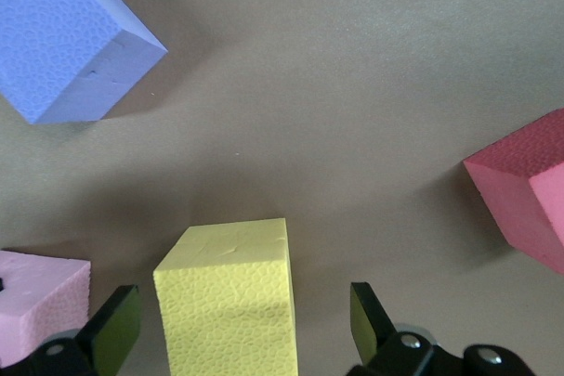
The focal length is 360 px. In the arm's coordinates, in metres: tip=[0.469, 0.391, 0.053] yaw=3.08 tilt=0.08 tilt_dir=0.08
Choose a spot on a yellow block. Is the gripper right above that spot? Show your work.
Yellow block: pixel (229, 296)
Where the gripper would land: (245, 290)
Gap right in the image ≈ -0.007 m
Gap up in the image ≈ -0.001 m
Image right, in the arm's axes = (cos(yaw), sin(yaw)) = (cos(3.08), sin(3.08)) = (-0.998, 0.062)
Image up, in the arm's axes = (-sin(yaw), cos(yaw)) = (-0.062, -0.998)
Move = gap right · image right + gap up · image up = -0.007 · (-0.998, 0.062) + (-0.001) · (-0.062, -0.998) = (0.007, 0.001) m
New position = tip + move = (0.469, 0.391) + (0.007, 0.001) = (0.476, 0.392) m
Distance to move = √(0.007² + 0.001²) = 0.007 m
Lined up (within 0.02 m)? 0.007 < 0.02, so yes
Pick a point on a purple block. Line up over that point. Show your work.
Purple block: pixel (58, 28)
Where the gripper would land: (245, 290)
Gap right in the image ≈ -0.076 m
Gap up in the image ≈ 0.117 m
Image right, in the arm's axes = (cos(yaw), sin(yaw)) = (cos(3.08), sin(3.08)) = (-0.998, 0.062)
Image up, in the arm's axes = (-sin(yaw), cos(yaw)) = (-0.062, -0.998)
Move = gap right · image right + gap up · image up = -0.076 · (-0.998, 0.062) + 0.117 · (-0.062, -0.998) = (0.069, -0.121) m
New position = tip + move = (0.469, 0.391) + (0.069, -0.121) = (0.538, 0.270) m
Distance to move = √(0.069² + (-0.121)²) = 0.139 m
Lined up before the move (within 0.02 m)? 0.139 ≥ 0.02, so no
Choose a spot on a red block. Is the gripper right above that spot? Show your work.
Red block: pixel (527, 187)
Where the gripper would land: (245, 290)
Gap right in the image ≈ 0.125 m
Gap up in the image ≈ 0.046 m
Image right, in the arm's axes = (cos(yaw), sin(yaw)) = (cos(3.08), sin(3.08)) = (-0.998, 0.062)
Image up, in the arm's axes = (-sin(yaw), cos(yaw)) = (-0.062, -0.998)
Move = gap right · image right + gap up · image up = 0.125 · (-0.998, 0.062) + 0.046 · (-0.062, -0.998) = (-0.128, -0.038) m
New position = tip + move = (0.469, 0.391) + (-0.128, -0.038) = (0.341, 0.353) m
Distance to move = √((-0.128)² + (-0.038)²) = 0.134 m
Lined up (within 0.02 m)? 0.134 ≥ 0.02, so no
